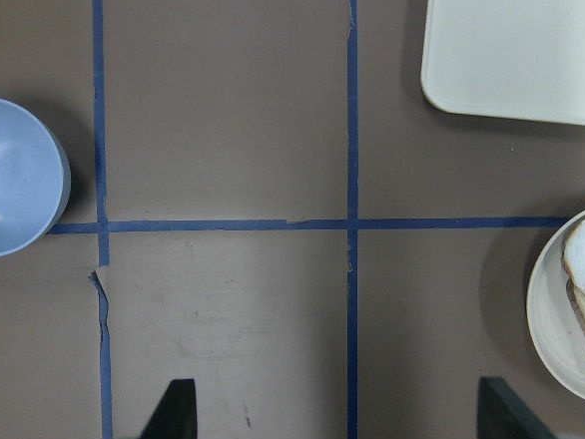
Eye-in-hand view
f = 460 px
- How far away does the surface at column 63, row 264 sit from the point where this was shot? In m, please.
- About 0.446 meters from the camera.
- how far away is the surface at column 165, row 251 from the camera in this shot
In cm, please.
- Maybe 44.6 centimeters.
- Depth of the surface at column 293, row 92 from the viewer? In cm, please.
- Estimated at 44.2 centimeters.
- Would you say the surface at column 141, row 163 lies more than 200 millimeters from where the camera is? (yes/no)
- Yes.
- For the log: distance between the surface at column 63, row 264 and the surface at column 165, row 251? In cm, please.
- It comes to 9.8 centimeters.
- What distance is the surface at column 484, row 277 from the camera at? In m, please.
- It's 0.449 meters away.
